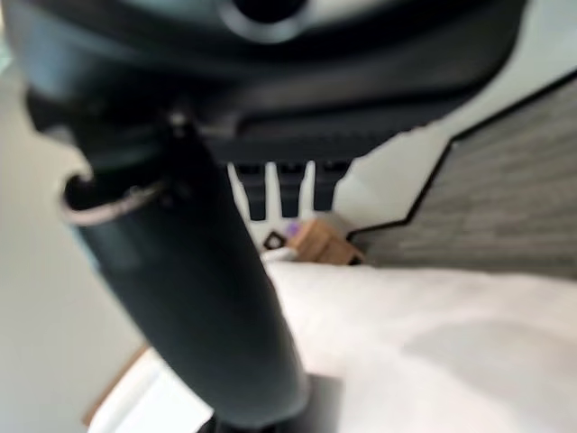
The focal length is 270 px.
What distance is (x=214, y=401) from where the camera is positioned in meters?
0.083

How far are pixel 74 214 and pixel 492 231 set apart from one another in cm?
142.3

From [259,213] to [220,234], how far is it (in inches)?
4.00

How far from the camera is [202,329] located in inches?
2.67

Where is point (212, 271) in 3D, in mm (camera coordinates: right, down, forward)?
(-17, 10, 62)

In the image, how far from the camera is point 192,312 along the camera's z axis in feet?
0.212

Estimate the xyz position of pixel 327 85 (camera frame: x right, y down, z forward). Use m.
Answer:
(0.008, -0.028, 0.054)

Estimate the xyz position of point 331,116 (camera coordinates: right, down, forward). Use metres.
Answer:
(0.010, -0.025, 0.062)

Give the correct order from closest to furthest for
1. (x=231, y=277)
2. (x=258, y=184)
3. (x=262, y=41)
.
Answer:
(x=262, y=41), (x=231, y=277), (x=258, y=184)

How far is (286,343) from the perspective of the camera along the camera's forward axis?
89mm

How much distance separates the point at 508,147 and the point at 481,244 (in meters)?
0.535

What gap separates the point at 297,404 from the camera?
100 millimetres

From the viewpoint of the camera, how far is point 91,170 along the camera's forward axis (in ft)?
0.189

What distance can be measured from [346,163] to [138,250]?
0.089 meters

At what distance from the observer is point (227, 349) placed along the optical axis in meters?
0.073

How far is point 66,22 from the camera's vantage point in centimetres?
4.1

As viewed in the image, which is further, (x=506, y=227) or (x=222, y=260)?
(x=506, y=227)

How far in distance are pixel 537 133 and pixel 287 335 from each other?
1.609 m

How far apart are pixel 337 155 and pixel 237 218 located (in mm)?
38

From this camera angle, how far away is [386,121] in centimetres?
6.0

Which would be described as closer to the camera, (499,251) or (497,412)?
(497,412)

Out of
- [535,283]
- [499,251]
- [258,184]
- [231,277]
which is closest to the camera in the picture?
[231,277]

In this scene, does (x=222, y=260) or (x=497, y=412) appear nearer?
(x=222, y=260)
